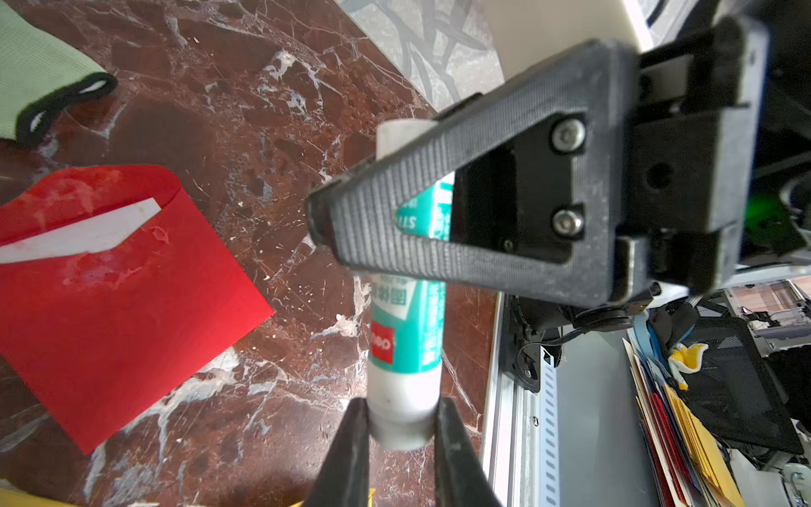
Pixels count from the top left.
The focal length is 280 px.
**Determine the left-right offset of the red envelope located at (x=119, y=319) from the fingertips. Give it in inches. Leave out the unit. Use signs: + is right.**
-6.5

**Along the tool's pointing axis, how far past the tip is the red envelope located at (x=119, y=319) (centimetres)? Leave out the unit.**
6.8

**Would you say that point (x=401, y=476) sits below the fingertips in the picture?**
yes

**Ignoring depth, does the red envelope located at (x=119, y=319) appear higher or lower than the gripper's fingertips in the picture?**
higher

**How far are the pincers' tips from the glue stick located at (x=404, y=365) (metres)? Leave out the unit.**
0.027

